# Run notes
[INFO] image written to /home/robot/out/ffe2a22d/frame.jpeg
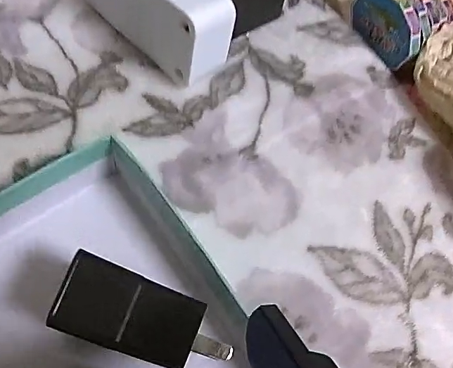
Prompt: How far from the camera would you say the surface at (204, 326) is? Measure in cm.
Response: About 17.8 centimeters.

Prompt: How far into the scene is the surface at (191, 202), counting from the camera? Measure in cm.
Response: The camera is 20.5 centimeters from the surface at (191, 202).

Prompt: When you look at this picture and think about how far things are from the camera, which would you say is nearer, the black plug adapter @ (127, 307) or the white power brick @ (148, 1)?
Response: The black plug adapter is closest.

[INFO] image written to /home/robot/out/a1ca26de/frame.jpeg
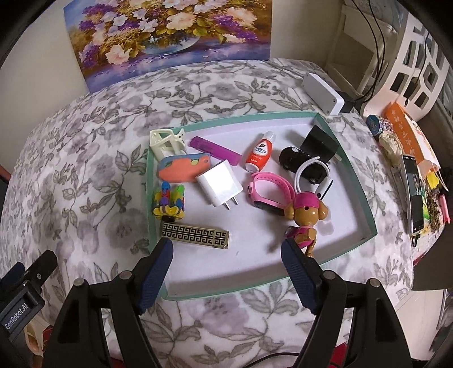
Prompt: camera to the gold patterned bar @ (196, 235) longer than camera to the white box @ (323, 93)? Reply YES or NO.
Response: NO

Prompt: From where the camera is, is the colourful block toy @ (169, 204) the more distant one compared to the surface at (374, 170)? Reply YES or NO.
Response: NO

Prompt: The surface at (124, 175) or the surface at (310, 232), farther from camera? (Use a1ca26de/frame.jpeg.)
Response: The surface at (124, 175) is the farther one.

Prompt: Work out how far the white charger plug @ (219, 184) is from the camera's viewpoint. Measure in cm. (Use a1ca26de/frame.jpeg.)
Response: That's 19.7 centimeters.

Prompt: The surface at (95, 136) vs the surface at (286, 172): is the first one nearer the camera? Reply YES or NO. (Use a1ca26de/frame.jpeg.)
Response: NO

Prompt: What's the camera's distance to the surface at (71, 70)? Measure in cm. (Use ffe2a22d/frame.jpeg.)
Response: 22.7 centimeters or so.

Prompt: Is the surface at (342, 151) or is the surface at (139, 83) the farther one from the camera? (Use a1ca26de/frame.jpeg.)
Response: The surface at (139, 83) lies farther out.

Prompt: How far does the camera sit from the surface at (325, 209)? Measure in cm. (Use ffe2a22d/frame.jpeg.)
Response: Roughly 21.3 centimeters.

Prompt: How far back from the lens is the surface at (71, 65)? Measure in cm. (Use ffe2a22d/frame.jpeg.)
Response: Approximately 22.9 centimeters.

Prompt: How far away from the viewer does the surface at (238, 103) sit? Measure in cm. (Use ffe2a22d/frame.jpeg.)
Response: Maybe 23.2 centimeters.

